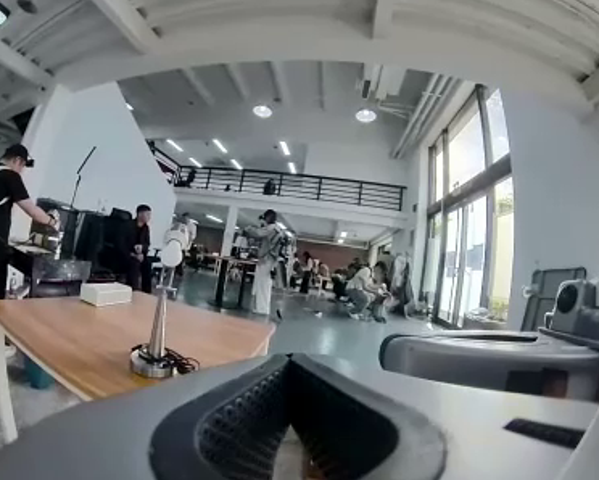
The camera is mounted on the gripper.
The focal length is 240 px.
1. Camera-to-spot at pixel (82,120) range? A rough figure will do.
around 262 centimeters
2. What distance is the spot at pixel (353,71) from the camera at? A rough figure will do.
around 572 centimeters
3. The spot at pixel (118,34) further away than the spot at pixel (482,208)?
no
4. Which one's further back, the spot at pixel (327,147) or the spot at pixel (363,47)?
the spot at pixel (327,147)
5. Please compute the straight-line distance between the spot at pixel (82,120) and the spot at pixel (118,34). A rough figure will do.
around 185 centimeters
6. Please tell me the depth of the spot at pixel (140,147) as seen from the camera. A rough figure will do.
around 427 centimeters
